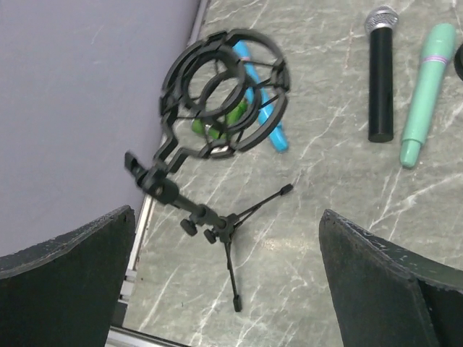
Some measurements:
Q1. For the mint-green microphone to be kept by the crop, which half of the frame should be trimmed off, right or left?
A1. Left.

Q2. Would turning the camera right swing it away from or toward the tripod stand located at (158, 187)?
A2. Away from.

